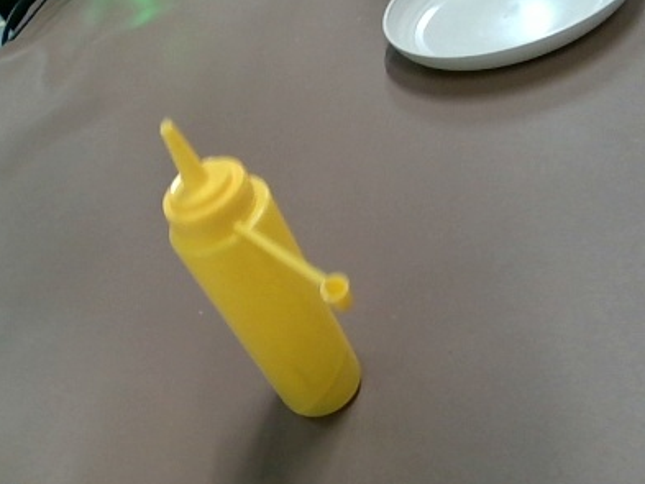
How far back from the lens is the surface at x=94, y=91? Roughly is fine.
roughly 30 inches

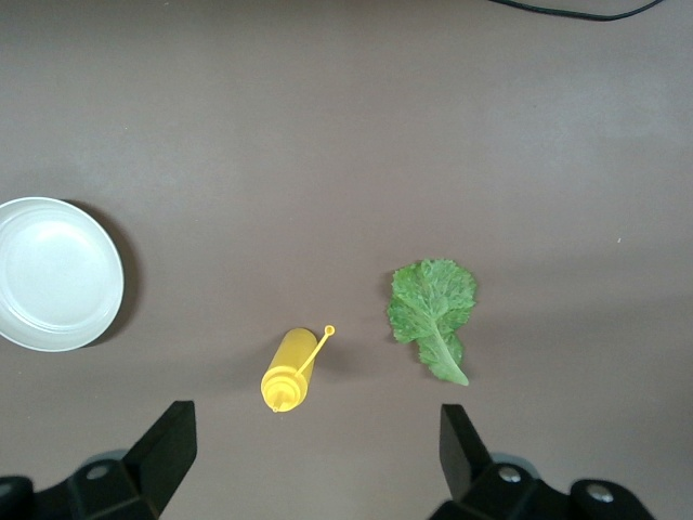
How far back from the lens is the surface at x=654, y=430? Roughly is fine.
roughly 23 inches

